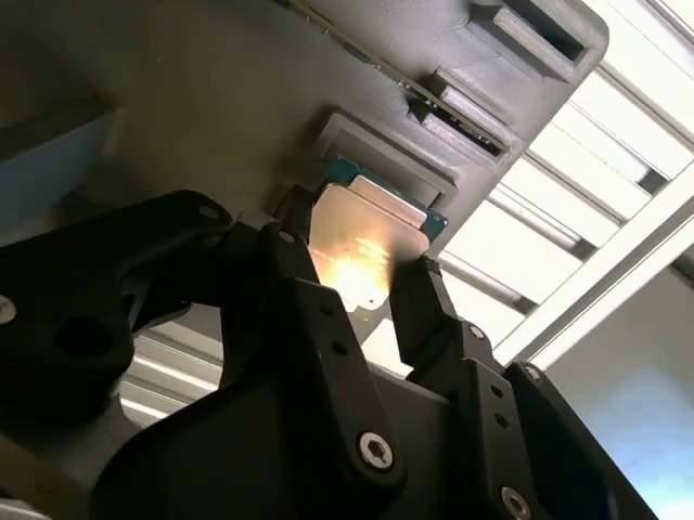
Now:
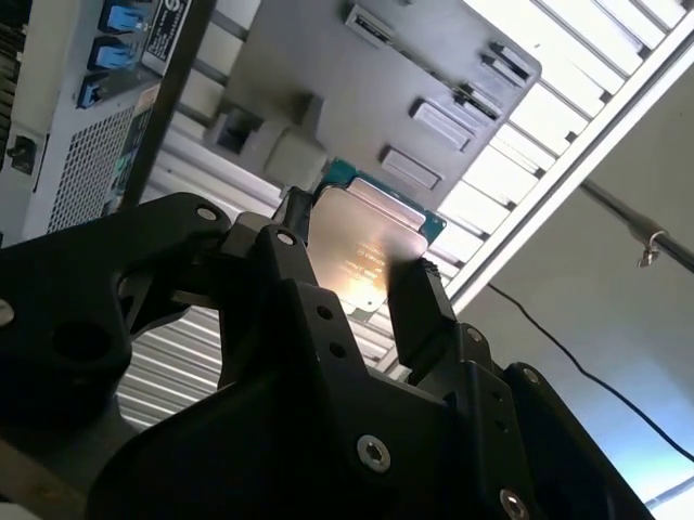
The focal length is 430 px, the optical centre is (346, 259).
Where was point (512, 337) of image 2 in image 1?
hidden
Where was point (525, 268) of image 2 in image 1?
hidden
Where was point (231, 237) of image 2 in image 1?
on the gripper
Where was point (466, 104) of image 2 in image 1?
[430, 120]
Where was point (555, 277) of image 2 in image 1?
hidden
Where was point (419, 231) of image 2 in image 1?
moved
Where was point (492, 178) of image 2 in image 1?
[493, 259]
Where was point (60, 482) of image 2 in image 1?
on the gripper
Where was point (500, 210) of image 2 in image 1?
[506, 314]
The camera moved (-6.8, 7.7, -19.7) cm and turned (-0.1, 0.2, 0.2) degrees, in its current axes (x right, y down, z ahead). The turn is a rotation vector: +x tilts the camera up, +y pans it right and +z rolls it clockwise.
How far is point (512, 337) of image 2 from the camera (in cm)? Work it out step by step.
In image 1: hidden, so can't triangulate
Depth ≈ 159.1 cm
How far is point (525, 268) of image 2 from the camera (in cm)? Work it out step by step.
In image 1: hidden, so can't triangulate
Depth ≈ 143.6 cm
